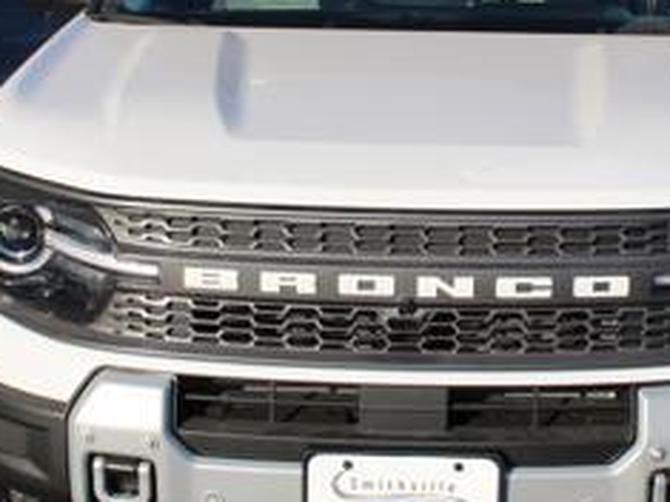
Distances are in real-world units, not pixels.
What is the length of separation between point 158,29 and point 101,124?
2.62 ft

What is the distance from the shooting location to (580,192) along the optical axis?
269cm

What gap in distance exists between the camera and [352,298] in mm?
2686

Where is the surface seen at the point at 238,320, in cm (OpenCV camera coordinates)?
(-18, 13, 274)

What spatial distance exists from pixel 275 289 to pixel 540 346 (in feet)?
1.62

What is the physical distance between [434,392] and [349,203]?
0.37 metres

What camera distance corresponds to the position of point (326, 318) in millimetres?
2720

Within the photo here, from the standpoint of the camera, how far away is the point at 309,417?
2.75 m

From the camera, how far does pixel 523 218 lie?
267cm

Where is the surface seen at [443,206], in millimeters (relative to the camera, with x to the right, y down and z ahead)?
(194, -79, 2664)

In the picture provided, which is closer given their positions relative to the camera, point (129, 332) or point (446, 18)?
point (129, 332)

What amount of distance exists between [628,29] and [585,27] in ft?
0.36

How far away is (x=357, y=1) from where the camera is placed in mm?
4035

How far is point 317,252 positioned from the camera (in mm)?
2690

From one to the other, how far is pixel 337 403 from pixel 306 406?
0.19ft

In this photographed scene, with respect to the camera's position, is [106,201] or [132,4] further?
[132,4]

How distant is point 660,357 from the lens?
8.91 ft

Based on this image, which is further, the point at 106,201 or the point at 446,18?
the point at 446,18

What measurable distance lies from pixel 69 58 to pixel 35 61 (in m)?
0.11

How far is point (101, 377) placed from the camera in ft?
8.97

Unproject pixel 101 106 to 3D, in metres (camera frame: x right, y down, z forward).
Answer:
(-0.48, -0.30, 3.08)
